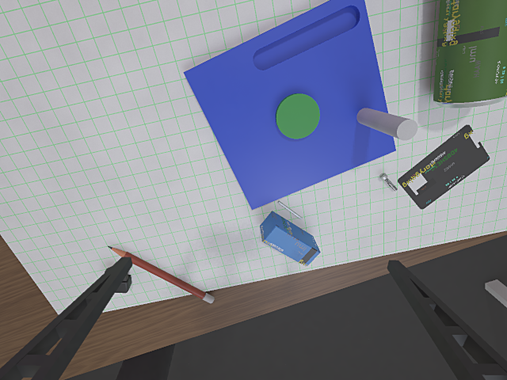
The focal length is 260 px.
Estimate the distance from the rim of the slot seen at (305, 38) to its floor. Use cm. 0.7
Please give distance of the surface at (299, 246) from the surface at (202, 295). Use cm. 14.3
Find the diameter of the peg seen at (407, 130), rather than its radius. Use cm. 1.5
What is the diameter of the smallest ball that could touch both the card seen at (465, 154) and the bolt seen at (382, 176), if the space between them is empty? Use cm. 0.6
